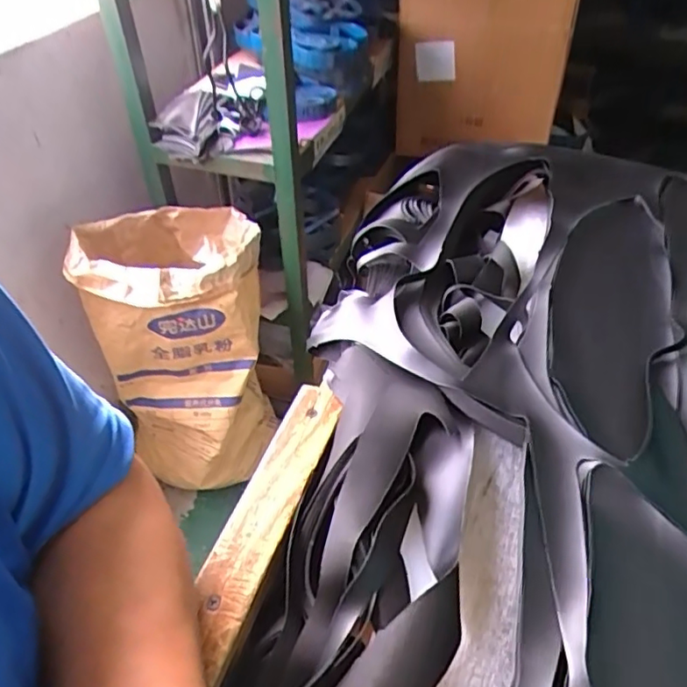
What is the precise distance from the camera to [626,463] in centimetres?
36.6

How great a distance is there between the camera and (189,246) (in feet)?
4.444

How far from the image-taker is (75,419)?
0.294 m

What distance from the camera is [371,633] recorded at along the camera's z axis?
1.062 ft

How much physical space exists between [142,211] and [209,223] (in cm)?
14.9

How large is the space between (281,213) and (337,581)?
3.150ft

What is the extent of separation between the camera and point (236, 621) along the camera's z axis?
335 mm

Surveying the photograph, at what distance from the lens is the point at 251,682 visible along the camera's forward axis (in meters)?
0.324

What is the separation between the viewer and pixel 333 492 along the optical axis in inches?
15.17

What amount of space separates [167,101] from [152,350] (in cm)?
53.8

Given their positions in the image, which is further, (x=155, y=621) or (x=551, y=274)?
(x=551, y=274)

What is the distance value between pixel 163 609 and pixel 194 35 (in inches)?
58.19

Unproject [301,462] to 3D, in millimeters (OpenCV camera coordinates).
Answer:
(-29, 83, 411)

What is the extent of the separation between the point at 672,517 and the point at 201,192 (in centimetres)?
164.5

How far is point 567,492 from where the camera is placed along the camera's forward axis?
14.21 inches

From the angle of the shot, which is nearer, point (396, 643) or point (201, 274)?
point (396, 643)

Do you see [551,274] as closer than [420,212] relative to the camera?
Yes

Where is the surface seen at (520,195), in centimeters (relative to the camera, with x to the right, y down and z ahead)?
(18.9, -15.8, 63.1)

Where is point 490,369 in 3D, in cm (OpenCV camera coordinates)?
(10.7, 1.9, 43.2)

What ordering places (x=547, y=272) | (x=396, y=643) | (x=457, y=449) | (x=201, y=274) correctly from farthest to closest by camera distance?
(x=201, y=274), (x=547, y=272), (x=457, y=449), (x=396, y=643)

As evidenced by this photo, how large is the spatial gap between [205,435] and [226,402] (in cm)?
9.4

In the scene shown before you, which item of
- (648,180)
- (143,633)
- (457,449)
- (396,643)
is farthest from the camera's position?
(648,180)

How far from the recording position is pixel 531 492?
36.9 cm
